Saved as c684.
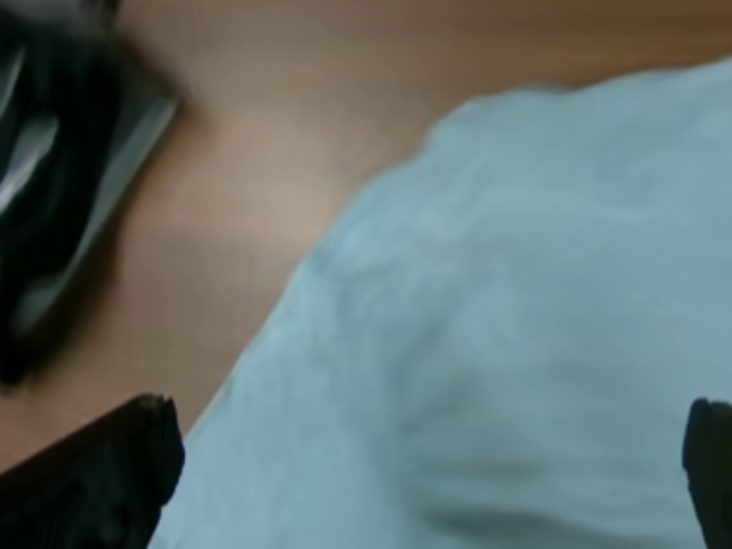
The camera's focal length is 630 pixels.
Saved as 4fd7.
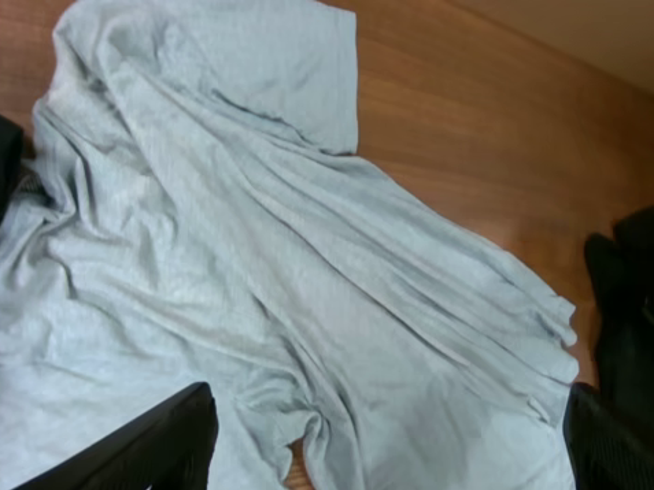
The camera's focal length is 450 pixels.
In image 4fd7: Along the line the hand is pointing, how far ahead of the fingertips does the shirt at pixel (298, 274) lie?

27.1 cm

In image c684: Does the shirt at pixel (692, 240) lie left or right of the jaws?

right

